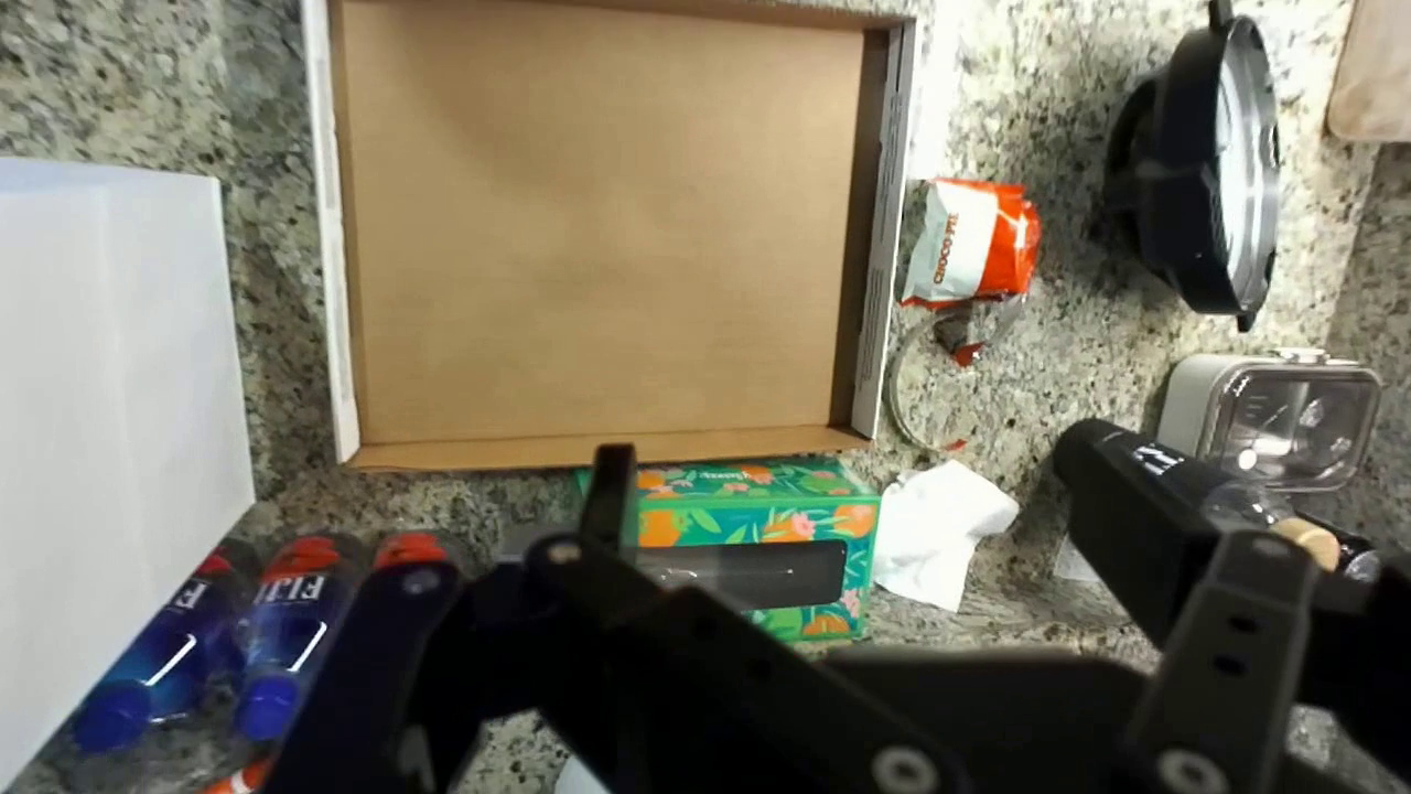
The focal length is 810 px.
- the red-and-white snack packet width estimate: 9 cm
- more distant: the red-and-white snack packet or the white paper bag: The red-and-white snack packet
- the green tissue box at column 762, row 507 → the white paper bag at column 121, row 365 length: 39 cm
- the green tissue box camera depth: 59 cm
